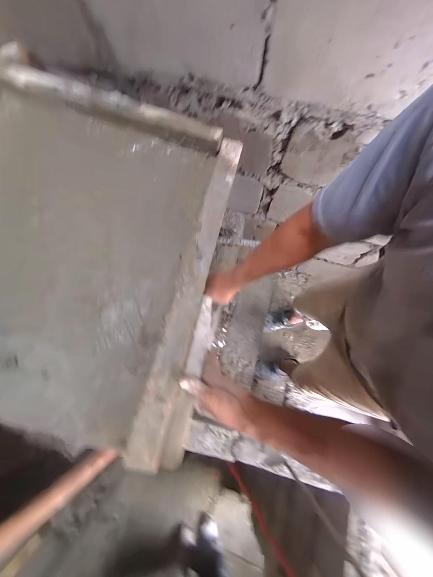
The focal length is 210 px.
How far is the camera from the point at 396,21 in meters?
0.36

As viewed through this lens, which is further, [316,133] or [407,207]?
[316,133]

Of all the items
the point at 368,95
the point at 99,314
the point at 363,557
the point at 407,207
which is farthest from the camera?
the point at 363,557

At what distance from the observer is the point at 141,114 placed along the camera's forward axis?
0.51 meters

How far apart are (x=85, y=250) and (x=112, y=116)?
34.8 cm

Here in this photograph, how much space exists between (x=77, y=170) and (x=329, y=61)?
0.63m

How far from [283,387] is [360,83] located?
123.2cm

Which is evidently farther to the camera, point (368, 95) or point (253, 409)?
point (368, 95)

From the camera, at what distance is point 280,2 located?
0.38 meters

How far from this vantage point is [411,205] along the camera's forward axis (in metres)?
0.21

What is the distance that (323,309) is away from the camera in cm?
71.6

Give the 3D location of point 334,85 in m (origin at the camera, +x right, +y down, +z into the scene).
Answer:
(0.260, -0.449, 0.464)

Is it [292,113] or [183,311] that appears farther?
[292,113]

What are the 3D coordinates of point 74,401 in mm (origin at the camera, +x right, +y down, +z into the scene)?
(-260, 207, 385)

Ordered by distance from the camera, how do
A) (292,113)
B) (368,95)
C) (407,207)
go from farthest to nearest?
(292,113)
(368,95)
(407,207)

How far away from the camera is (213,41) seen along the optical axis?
1.506 ft

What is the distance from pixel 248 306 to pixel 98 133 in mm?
876

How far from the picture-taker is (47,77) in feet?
1.66

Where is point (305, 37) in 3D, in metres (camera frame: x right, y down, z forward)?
(0.174, -0.491, 0.409)

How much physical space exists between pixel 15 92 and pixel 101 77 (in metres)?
0.24

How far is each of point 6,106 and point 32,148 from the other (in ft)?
0.33

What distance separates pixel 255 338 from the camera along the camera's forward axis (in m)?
1.04

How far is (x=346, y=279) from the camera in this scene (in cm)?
62.0
